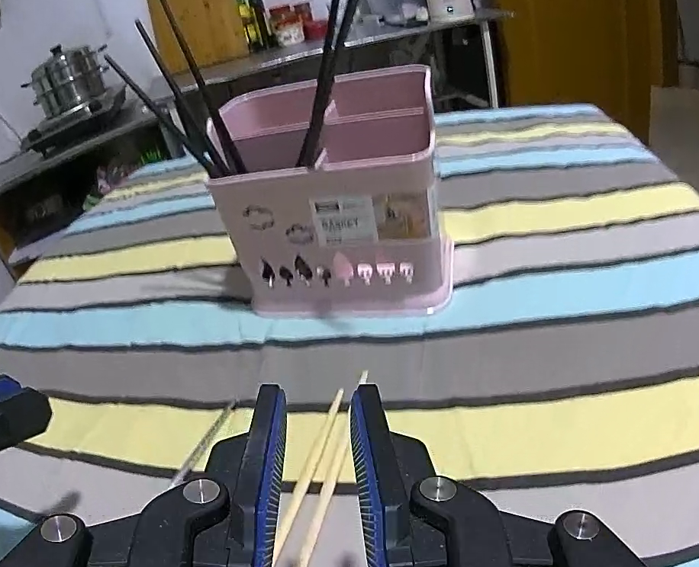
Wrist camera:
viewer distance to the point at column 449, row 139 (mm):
540
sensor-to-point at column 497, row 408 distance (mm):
236
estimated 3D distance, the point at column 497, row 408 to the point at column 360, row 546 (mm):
101
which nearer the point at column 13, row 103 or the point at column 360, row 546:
point at column 360, row 546
